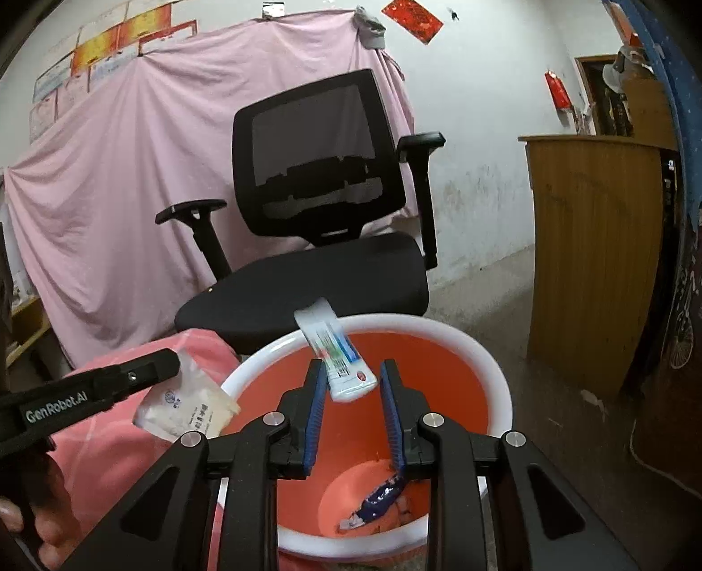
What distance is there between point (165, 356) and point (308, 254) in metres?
0.529

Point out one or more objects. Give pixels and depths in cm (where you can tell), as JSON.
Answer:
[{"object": "thin whitish packet", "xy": [185, 406]}, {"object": "office chair", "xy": [307, 274], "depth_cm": 52.4}, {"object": "orange bin", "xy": [440, 354], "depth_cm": 28.3}, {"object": "blue wrapper", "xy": [380, 495]}]

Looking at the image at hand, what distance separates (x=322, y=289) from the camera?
1.455 feet

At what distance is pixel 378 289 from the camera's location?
0.389m

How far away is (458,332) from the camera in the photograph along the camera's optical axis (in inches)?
10.80

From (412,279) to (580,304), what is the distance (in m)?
0.585

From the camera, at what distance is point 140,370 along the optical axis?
0.115 meters

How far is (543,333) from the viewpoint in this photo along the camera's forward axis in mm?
726

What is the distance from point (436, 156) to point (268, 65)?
0.924m

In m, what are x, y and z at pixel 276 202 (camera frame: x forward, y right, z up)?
(0.749, -0.214, 0.241)

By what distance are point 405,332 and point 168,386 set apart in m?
0.253

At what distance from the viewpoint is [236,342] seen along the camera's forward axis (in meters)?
0.394

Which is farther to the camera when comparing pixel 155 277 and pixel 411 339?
pixel 155 277

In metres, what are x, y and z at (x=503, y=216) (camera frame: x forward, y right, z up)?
(1.573, 1.000, 0.460)

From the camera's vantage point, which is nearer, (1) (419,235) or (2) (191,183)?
(2) (191,183)

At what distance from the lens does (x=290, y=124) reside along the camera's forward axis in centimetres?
68.3

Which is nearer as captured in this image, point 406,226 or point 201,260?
point 201,260

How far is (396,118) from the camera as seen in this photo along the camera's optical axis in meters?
1.054
